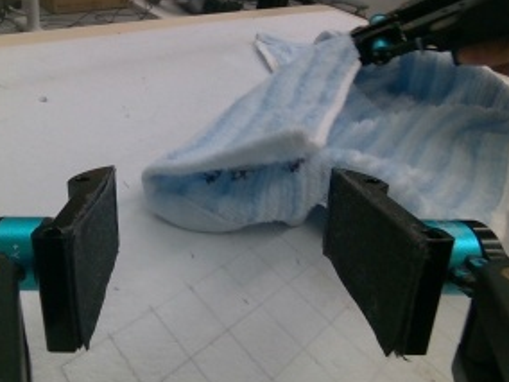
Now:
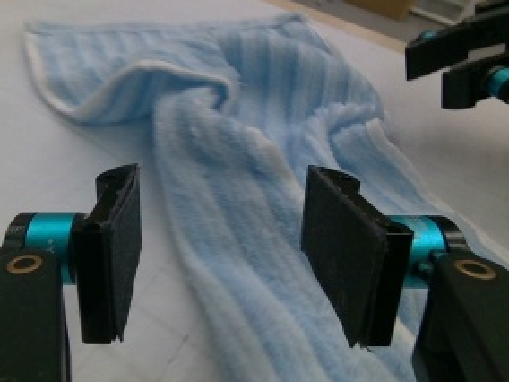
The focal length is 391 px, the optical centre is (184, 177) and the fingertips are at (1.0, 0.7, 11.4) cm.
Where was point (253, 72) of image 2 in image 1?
[418, 81]
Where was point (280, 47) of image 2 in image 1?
[445, 64]
